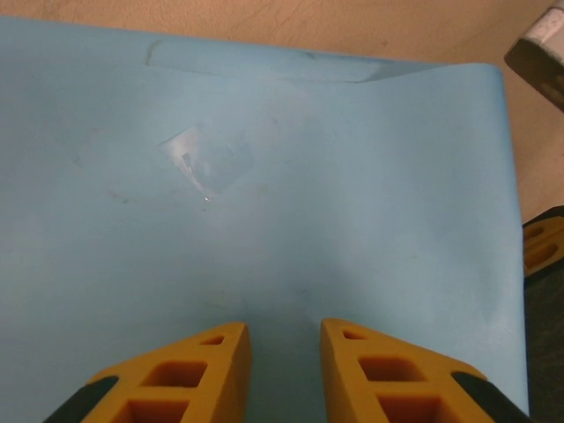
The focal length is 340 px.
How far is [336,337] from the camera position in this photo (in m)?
0.079

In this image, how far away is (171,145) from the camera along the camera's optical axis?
0.104m

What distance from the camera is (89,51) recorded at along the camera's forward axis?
103 millimetres

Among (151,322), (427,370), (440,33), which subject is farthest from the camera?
(440,33)

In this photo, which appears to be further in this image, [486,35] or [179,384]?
[486,35]

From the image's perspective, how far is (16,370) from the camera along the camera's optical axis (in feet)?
0.303

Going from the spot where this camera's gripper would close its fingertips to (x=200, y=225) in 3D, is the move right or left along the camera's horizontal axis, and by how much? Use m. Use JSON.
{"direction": "left", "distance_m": 0.024}

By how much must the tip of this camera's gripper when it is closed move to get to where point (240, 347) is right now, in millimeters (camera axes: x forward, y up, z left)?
(-15, 2, 10)

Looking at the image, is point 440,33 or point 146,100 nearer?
point 146,100

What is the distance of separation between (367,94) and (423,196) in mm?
37

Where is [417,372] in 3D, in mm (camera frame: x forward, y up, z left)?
(66, -31, -27)

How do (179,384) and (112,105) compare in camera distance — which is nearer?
(179,384)

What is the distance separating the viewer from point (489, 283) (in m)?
0.102

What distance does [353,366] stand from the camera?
0.066 meters

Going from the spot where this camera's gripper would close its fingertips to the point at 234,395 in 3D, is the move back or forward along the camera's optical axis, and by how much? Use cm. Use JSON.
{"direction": "back", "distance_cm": 2.2}

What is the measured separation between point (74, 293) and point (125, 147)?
0.148ft

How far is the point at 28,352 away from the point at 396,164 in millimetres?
120

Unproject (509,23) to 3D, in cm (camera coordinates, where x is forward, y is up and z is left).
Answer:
(20.0, 10.9, -13.6)

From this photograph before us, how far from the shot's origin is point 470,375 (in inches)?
2.44

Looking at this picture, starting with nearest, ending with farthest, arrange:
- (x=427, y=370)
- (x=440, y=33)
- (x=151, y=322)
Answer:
(x=427, y=370)
(x=151, y=322)
(x=440, y=33)

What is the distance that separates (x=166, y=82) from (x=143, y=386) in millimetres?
84

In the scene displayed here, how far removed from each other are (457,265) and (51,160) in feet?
0.415

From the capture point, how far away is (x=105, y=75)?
0.337 feet

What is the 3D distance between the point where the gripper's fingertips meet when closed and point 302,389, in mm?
21

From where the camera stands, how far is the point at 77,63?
0.102 meters

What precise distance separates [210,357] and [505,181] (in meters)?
0.100

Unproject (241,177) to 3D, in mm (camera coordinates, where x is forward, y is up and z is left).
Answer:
(105, 10, 11)
